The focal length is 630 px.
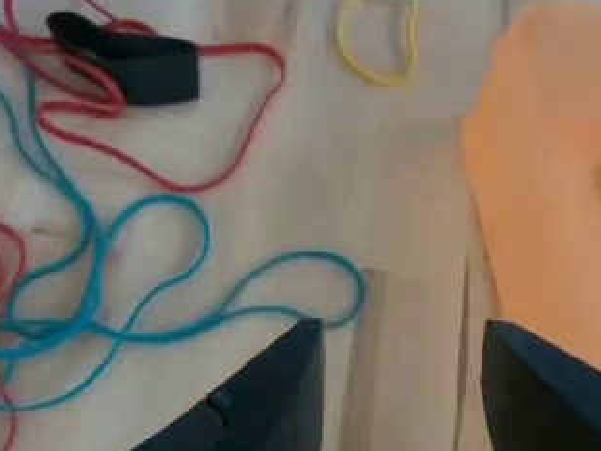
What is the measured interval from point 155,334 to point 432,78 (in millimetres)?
165

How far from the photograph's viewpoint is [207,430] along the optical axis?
0.217 feet

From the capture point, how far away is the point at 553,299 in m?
0.256

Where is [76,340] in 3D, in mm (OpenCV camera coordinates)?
(-76, 39, 220)

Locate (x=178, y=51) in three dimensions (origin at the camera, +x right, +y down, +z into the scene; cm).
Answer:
(-4.5, -6.6, 24.5)

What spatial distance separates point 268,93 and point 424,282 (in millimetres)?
102

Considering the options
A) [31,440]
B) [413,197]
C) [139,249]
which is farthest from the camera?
[413,197]

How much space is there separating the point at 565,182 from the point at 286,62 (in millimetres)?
136

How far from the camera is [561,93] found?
275 millimetres

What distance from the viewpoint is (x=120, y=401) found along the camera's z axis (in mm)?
216

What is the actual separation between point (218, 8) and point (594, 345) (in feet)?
0.704

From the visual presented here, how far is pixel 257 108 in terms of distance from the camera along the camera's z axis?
26.4 centimetres

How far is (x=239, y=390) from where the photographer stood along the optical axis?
7.6 centimetres

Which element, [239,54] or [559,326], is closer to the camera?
[559,326]

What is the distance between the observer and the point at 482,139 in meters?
0.266

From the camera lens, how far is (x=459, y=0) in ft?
0.999

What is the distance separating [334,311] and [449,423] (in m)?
0.061

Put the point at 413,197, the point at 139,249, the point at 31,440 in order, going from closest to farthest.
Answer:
the point at 31,440
the point at 139,249
the point at 413,197

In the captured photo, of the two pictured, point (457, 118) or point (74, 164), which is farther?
point (457, 118)

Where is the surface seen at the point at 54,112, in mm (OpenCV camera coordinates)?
(-92, -42, 248)

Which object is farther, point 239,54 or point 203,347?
point 239,54

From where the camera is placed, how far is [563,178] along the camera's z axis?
0.278 m

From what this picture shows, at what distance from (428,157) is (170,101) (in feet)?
0.358
